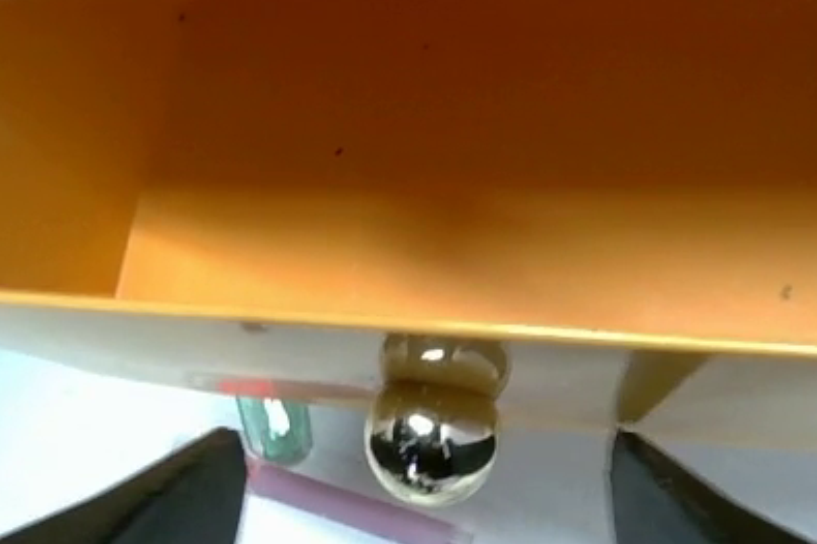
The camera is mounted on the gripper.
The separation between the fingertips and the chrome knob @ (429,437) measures 2.0 centimetres.
